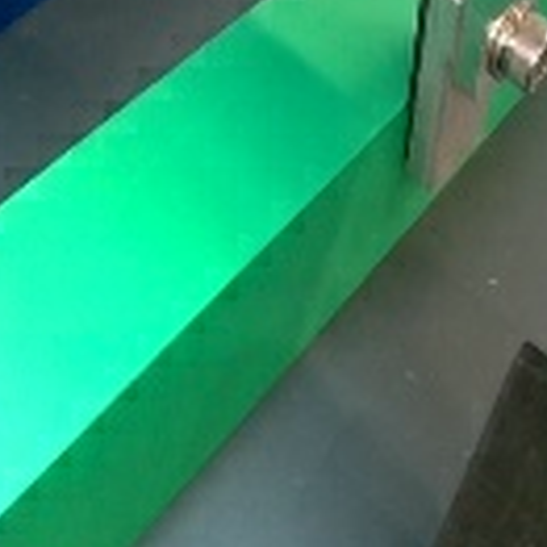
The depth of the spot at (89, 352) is 5 inches.
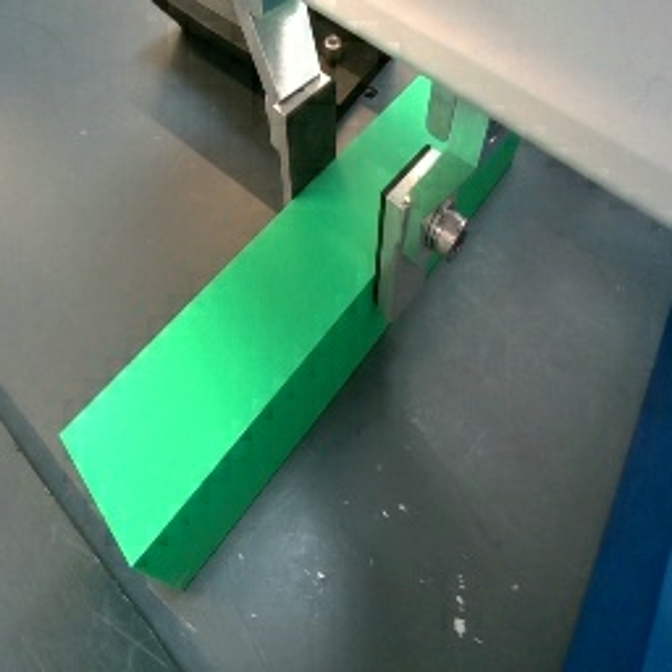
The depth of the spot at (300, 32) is 5 inches.
